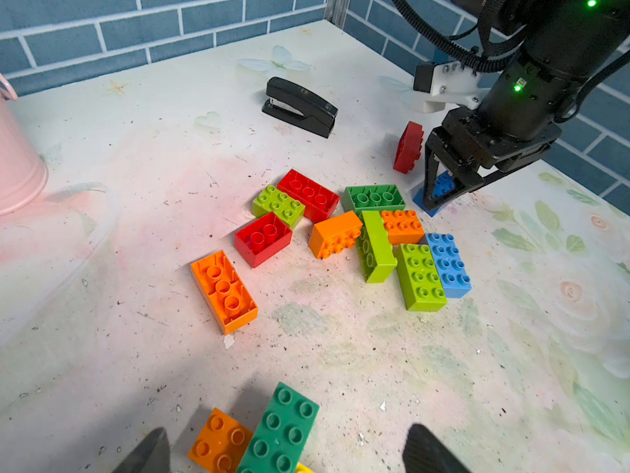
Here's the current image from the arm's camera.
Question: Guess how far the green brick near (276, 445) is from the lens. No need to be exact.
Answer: About 18 cm.

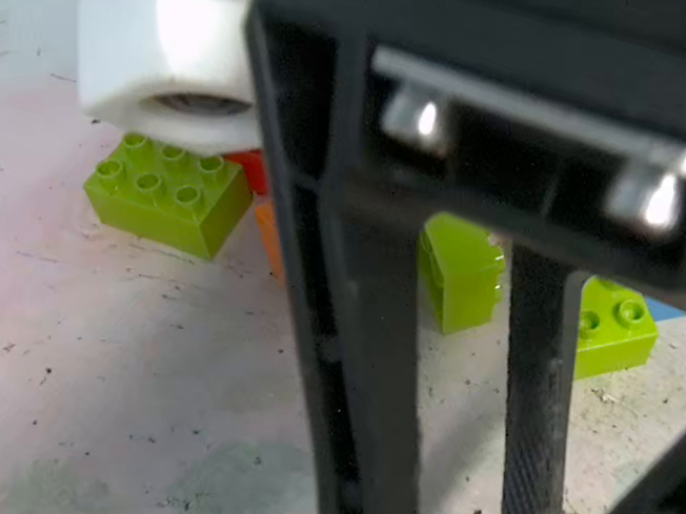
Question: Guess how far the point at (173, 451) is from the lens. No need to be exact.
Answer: About 24 cm.

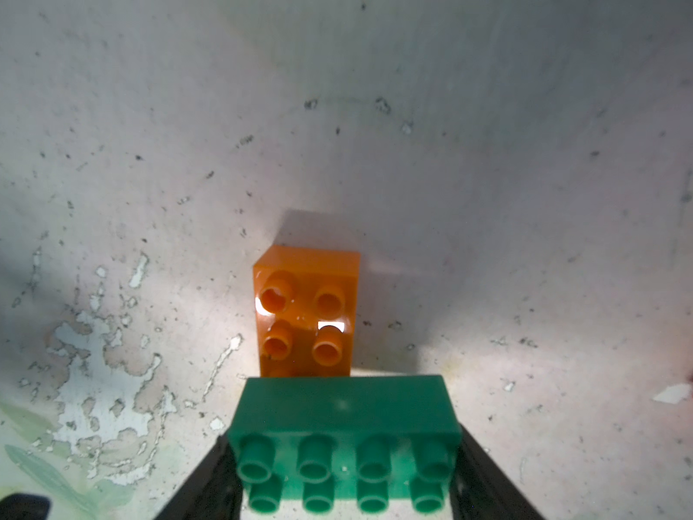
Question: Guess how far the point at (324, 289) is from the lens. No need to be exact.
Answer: About 8 cm.

